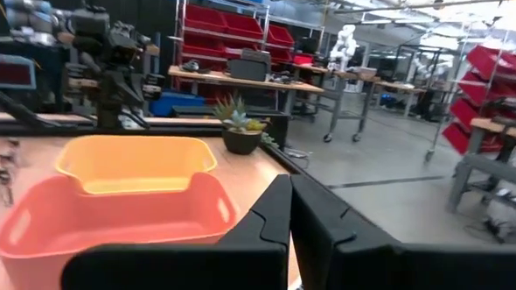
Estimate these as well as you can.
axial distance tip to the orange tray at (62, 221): 17 centimetres
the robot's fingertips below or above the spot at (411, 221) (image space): above
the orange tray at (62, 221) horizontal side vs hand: left
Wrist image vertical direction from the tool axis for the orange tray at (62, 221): down
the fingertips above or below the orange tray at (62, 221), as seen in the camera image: above
